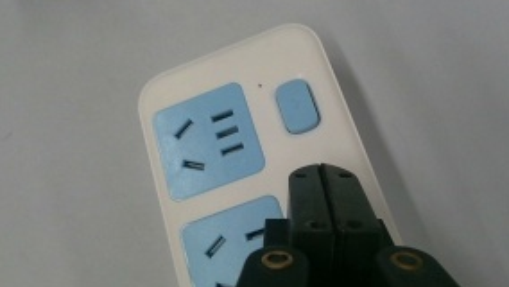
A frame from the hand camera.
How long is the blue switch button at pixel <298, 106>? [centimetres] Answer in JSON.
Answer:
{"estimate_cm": 1.8}
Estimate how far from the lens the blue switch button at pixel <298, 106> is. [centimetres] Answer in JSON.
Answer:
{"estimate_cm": 12.9}
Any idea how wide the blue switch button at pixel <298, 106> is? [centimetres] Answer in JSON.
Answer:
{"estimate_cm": 1.2}
